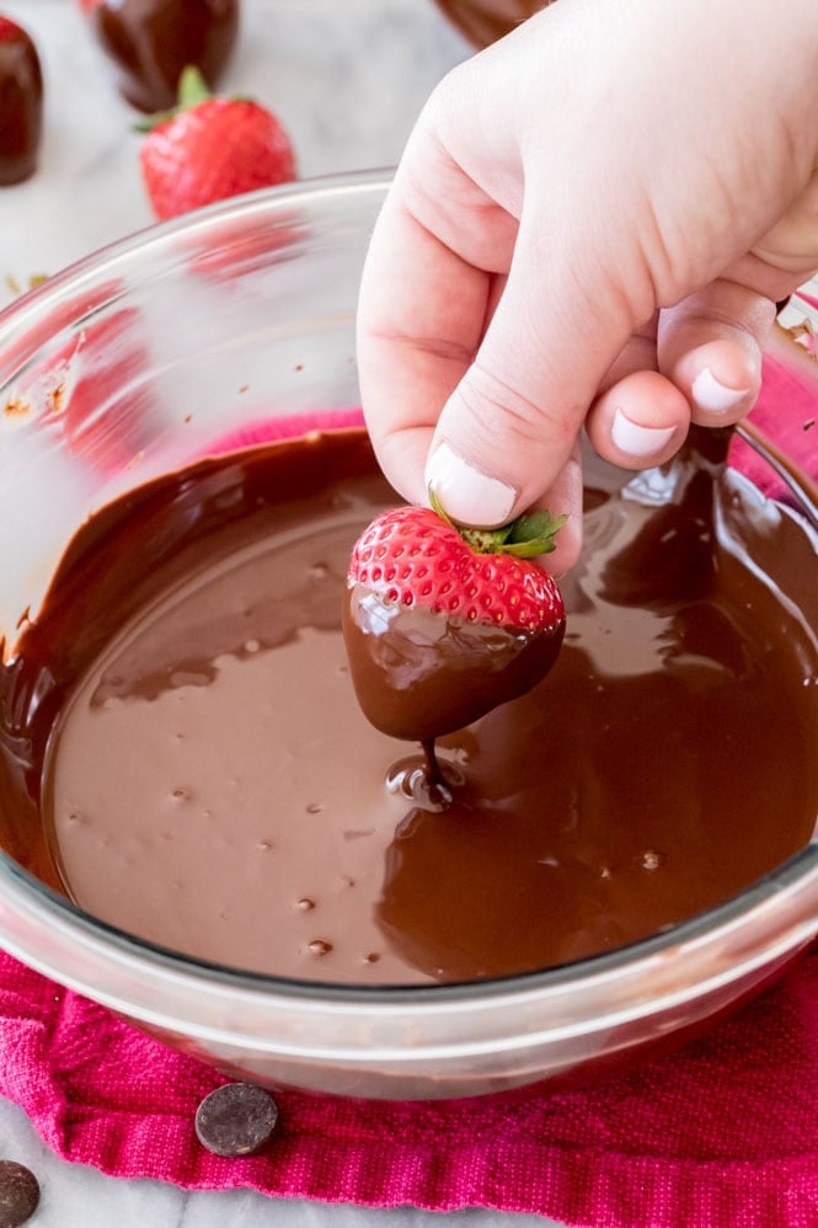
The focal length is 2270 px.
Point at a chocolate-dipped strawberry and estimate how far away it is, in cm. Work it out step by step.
Position in the image: (447, 618)
Endpoints: (365, 714), (543, 512)
Apparent size = sqrt((543 - 365)**2 + (714 - 512)**2) = 269 px
Real size ~ 4.4 cm
Depth = focal length * real size / apparent size = 2270 * 4.4 / 269 = 37.1 cm
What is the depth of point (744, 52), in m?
0.330
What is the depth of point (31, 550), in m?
0.451
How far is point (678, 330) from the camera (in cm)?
39.1
